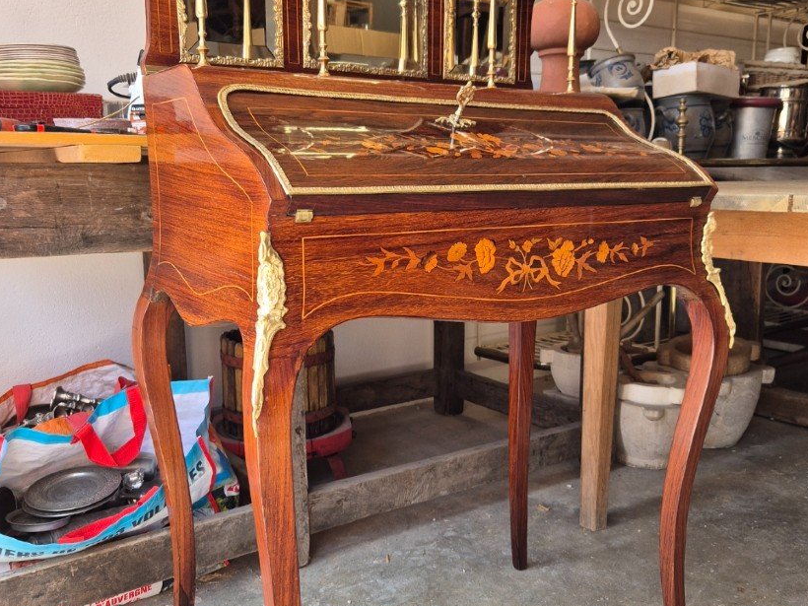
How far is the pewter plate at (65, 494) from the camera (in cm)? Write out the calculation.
Opposite edges: (21, 502), (122, 481)
Real span ≈ 24.4 cm
Span in pixels = √((122 − 21)² + (502 − 481)²) = 103 px
Focal length ≈ 780 px
Depth = focal length × real span ÷ span in pixels = 780 × 24.4 ÷ 103 = 184.8 cm
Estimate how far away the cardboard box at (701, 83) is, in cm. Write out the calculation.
Opposite edges: (652, 80), (740, 80)
Real span ≈ 32.0 cm
Span in pixels = 740 − 652 = 88 px
Depth = focal length × real span ÷ span in pixels = 780 × 32.0 ÷ 88 = 283.6 cm
